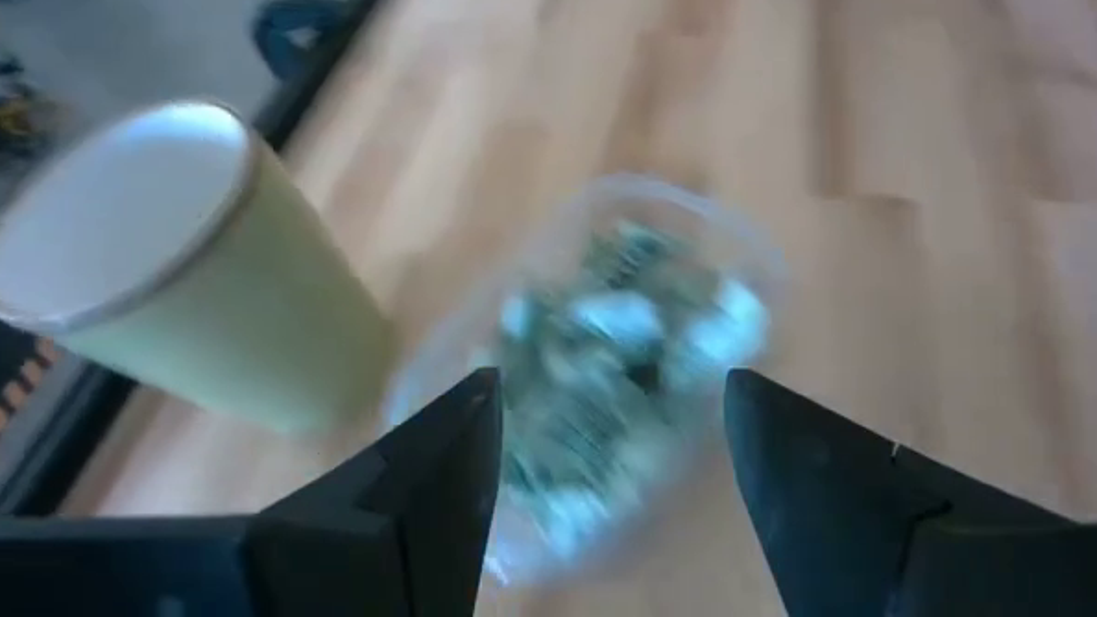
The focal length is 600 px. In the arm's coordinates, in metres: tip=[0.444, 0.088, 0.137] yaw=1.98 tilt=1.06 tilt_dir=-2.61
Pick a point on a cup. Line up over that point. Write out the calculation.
Cup: at (163, 259)
Where the gripper would land: (669, 574)
Gap right in the image ≈ -0.127 m
Gap up in the image ≈ 0.061 m
Image right, in the arm's axes = (cos(yaw), sin(yaw)) = (cos(1.98), sin(1.98)) = (-0.398, 0.917)
Image up, in the arm's axes = (-sin(yaw), cos(yaw)) = (-0.917, -0.398)
Move = gap right · image right + gap up · image up = -0.127 · (-0.398, 0.917) + 0.061 · (-0.917, -0.398) = (-0.005, -0.141) m
Goal = tip + move = (0.444, 0.088) + (-0.005, -0.141) = (0.439, -0.053) m
Length of the move = √((-0.005)² + (-0.141)²) = 0.141 m
Lined up already (within 0.02 m)? 0.141 ≥ 0.02, so no
